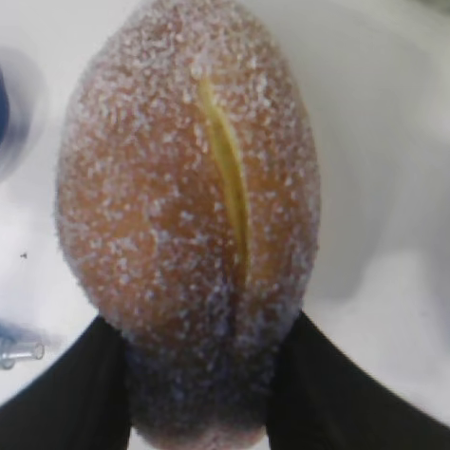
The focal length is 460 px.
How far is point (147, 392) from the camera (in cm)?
8.8
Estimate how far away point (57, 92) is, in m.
0.144
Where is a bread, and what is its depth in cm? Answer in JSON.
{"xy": [187, 205], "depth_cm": 8.3}
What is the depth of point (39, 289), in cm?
15.5
